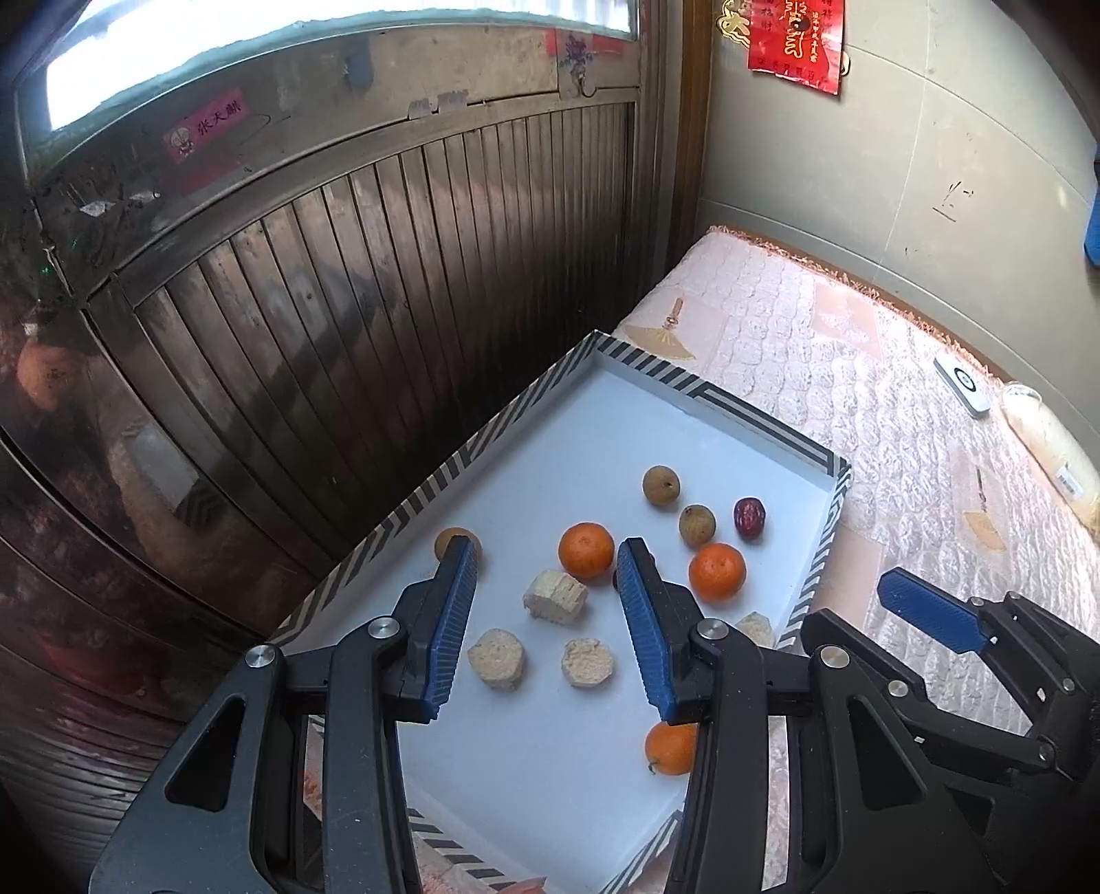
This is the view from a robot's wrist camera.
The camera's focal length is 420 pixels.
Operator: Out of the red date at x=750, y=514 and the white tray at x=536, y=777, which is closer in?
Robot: the white tray
